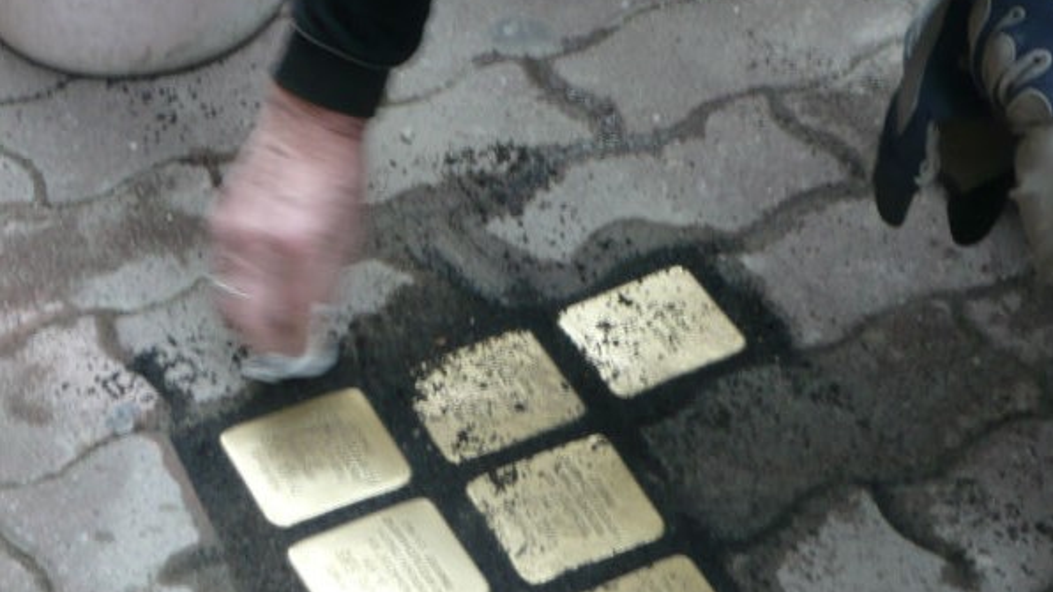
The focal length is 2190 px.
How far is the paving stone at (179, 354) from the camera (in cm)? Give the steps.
Edge pixels: (161, 303), (209, 407)
Actual span ≈ 11.7 cm
Apparent span = sqrt((209 - 161)^2 + (407 - 303)^2) = 115 px
Depth = focal length * actual span / apparent span = 2190 * 11.7 / 115 = 222.8 cm
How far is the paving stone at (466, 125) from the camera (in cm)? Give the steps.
Edge pixels: (369, 201), (587, 125)
Actual span ≈ 26.4 cm
Apparent span = sqrt((587 - 369)^2 + (201 - 125)^2) = 231 px
Depth = focal length * actual span / apparent span = 2190 * 26.4 / 231 = 250.3 cm
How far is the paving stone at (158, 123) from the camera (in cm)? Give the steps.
Edge pixels: (0, 127), (259, 100)
Actual span ≈ 29.7 cm
Apparent span = sqrt((259 - 0)^2 + (127 - 100)^2) = 260 px
Depth = focal length * actual span / apparent span = 2190 * 29.7 / 260 = 250.2 cm
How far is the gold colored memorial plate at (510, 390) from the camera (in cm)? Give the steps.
Edge pixels: (422, 425), (558, 367)
Actual span ≈ 15.1 cm
Apparent span = sqrt((558 - 422)^2 + (425 - 367)^2) = 148 px
Depth = focal length * actual span / apparent span = 2190 * 15.1 / 148 = 223.4 cm
